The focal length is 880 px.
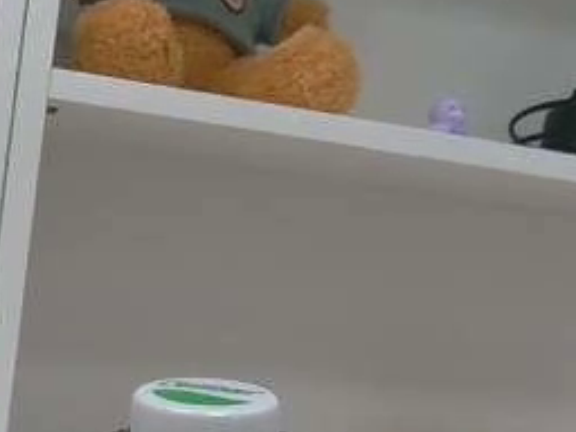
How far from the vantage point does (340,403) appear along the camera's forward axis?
0.827 m

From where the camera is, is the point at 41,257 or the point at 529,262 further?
the point at 529,262

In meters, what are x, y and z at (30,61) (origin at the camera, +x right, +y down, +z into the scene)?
(-0.149, -0.090, 0.501)

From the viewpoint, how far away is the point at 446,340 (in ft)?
2.832

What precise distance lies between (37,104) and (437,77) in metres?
0.462

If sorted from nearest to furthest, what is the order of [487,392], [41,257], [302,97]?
[302,97]
[41,257]
[487,392]

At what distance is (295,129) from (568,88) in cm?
44.6

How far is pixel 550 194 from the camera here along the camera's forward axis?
0.729 m

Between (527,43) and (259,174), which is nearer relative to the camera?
(259,174)

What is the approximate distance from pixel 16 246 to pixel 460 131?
356 millimetres

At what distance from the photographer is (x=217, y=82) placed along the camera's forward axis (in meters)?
0.642

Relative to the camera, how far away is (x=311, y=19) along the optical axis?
71.3cm

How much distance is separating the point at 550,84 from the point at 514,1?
0.088 m

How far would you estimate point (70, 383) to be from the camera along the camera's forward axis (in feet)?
2.438

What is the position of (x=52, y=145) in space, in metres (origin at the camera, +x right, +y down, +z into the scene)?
(-0.199, -0.060, 0.733)

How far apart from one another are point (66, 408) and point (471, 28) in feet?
1.692

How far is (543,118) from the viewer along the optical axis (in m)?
0.872

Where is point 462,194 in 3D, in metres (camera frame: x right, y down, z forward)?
(0.150, -0.018, 0.806)

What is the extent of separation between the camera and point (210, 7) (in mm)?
653

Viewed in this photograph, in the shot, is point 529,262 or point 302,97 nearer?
point 302,97

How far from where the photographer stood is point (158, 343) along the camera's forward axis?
76.9 cm

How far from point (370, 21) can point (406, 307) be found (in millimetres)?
267

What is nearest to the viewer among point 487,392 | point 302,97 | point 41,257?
point 302,97
